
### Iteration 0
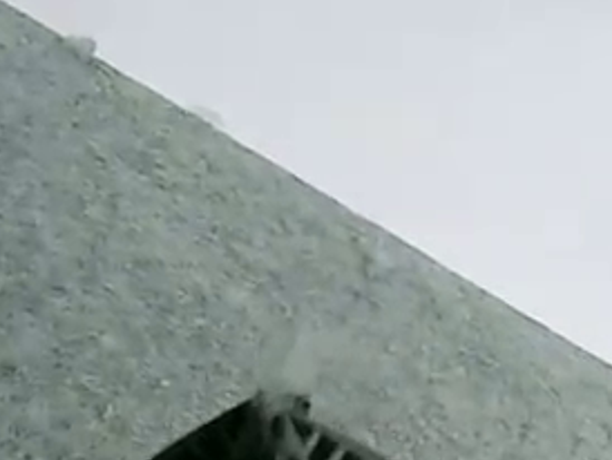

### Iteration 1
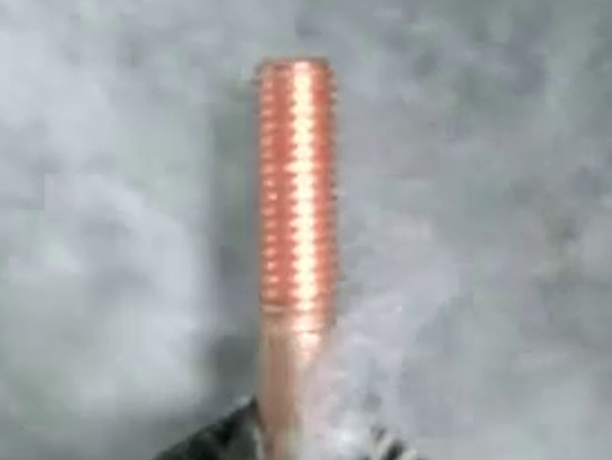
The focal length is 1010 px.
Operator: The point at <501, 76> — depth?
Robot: around 4.8 inches
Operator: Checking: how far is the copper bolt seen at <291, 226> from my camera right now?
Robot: around 4.5 inches
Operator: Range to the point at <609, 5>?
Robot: around 4.6 inches
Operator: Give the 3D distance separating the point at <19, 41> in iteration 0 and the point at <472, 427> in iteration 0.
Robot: around 9.7 inches
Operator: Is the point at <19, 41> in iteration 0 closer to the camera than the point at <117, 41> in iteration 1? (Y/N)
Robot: N
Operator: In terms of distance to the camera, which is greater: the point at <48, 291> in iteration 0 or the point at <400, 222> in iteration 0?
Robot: the point at <400, 222> in iteration 0
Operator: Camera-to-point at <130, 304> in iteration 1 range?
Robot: around 5.6 inches
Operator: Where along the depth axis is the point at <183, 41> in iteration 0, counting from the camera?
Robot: around 18.0 inches
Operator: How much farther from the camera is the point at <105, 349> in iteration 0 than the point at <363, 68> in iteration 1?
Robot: 7.5 inches
